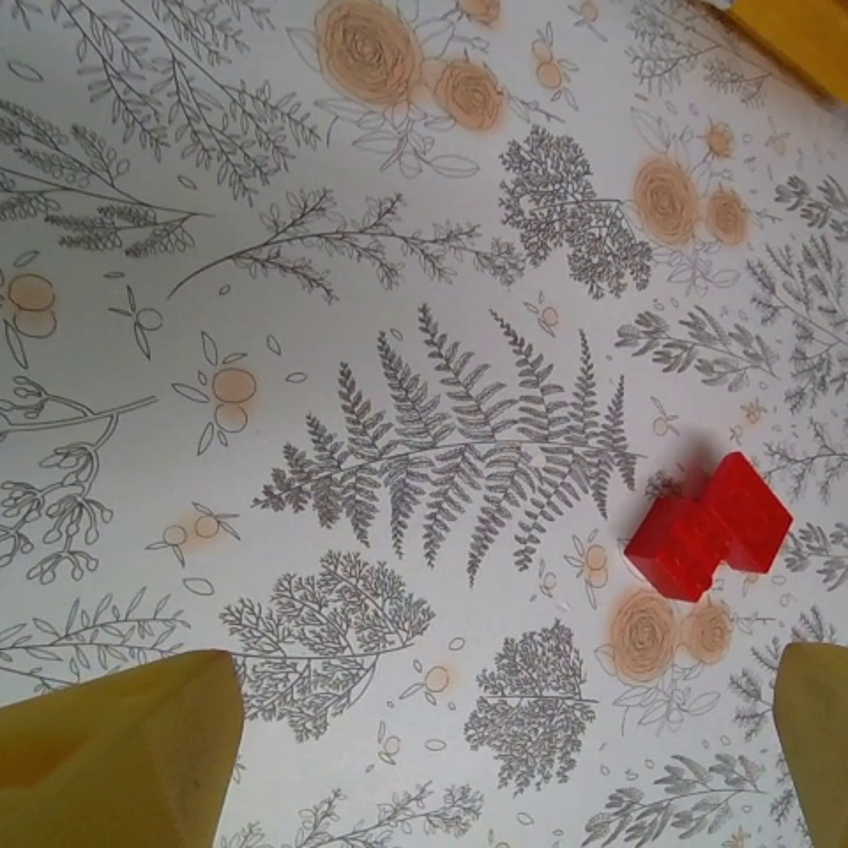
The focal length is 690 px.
Can you tell me how I should move the hand, sideways, vertically and forward or back, to get to the orange bin @ 843,37? Answer: right 166 mm / up 97 mm / forward 310 mm
